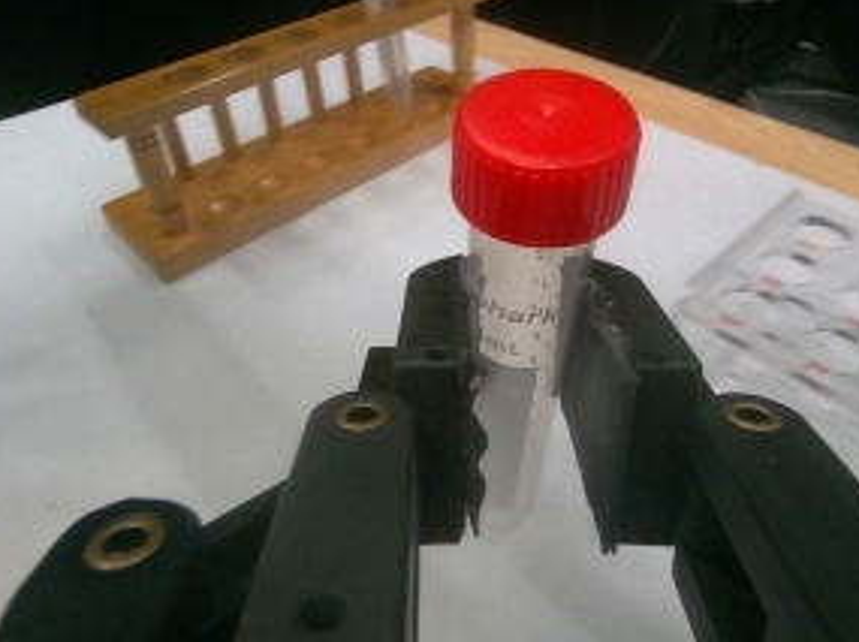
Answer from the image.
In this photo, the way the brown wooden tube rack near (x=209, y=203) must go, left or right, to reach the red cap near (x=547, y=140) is right.
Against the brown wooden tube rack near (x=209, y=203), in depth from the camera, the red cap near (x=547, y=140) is closer.
